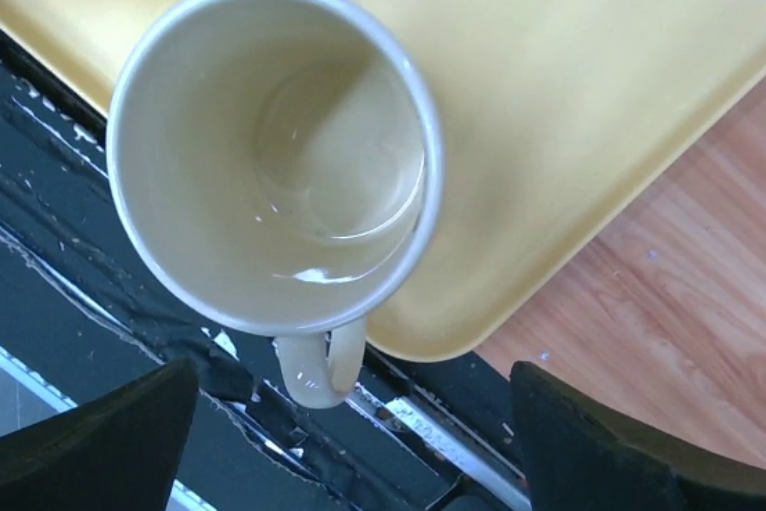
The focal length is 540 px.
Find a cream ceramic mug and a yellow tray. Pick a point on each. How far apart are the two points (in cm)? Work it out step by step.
Cream ceramic mug: at (274, 139), depth ≈ 20.6 cm
Yellow tray: at (576, 83), depth ≈ 19.3 cm
Gap in the image plane ≈ 11.2 cm
Depth gap = 20.6 - 19.3 = 1.3 cm
Straight-line distance = sqrt(gap in the image plane^2 + depth gap^2) = sqrt(11.2^2 + 1.3^2) = 11.3 cm
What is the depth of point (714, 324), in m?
0.217
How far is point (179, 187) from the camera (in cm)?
14.8
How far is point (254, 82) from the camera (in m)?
0.174
